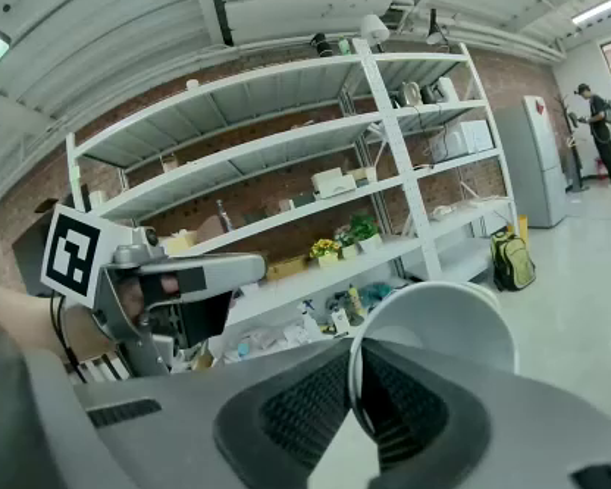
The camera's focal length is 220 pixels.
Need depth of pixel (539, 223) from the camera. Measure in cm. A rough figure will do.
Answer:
158 centimetres or so.
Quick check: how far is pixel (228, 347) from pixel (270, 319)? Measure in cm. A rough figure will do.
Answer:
Around 40 centimetres.
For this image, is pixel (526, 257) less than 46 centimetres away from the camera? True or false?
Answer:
False
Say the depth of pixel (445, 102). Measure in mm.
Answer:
I'd say 1213 millimetres.
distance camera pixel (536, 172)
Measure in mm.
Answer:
The camera is 1439 millimetres from pixel (536, 172).
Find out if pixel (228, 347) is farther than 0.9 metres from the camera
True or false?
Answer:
True
